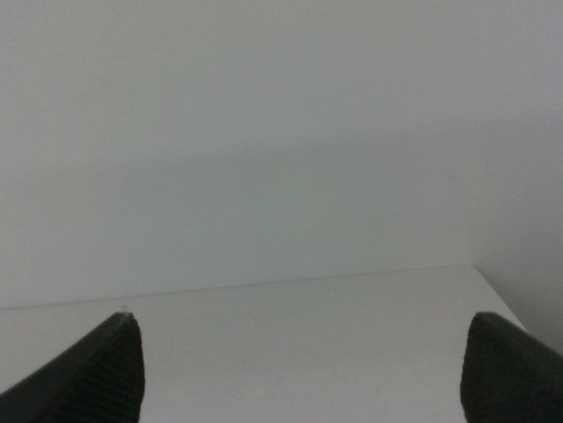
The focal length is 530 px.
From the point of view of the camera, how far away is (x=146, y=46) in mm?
569

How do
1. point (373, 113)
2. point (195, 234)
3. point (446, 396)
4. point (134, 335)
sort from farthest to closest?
point (195, 234)
point (373, 113)
point (446, 396)
point (134, 335)

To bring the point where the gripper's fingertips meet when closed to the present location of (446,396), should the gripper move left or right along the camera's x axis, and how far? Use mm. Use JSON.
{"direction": "right", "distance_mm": 127}

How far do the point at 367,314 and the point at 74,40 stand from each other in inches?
16.89

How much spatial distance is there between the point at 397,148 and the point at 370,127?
0.040m

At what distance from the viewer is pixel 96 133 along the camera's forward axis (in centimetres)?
60.0

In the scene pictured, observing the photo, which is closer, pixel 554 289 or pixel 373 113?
pixel 373 113

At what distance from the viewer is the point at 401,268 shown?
657 mm

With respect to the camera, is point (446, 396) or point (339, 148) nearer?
point (446, 396)

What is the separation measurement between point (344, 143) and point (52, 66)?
13.11 inches

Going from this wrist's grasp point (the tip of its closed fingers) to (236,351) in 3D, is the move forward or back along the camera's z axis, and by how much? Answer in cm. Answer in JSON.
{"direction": "forward", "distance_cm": 40.5}

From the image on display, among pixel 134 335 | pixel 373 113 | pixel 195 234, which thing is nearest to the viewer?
pixel 134 335

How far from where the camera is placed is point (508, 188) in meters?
0.623

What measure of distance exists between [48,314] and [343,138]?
1.368ft

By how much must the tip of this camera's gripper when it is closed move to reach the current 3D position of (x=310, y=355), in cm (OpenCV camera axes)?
(2.3, 10.4, 38.5)

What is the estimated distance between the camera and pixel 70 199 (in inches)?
24.62

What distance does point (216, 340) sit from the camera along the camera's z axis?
21.66 inches

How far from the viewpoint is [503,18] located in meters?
0.565

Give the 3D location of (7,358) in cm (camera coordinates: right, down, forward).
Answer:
(-29.0, 15.6, 55.5)

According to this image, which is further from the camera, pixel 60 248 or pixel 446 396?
pixel 60 248

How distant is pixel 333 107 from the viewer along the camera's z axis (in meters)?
0.592

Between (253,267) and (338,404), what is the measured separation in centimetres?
25.3

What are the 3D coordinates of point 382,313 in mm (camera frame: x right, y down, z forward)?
(108, 108, 568)

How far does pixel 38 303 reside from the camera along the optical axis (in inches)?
26.43

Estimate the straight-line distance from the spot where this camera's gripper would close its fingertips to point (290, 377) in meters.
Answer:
0.372

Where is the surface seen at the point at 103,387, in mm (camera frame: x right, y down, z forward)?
(-32, 32, 96)

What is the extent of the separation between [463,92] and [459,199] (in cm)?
12.3
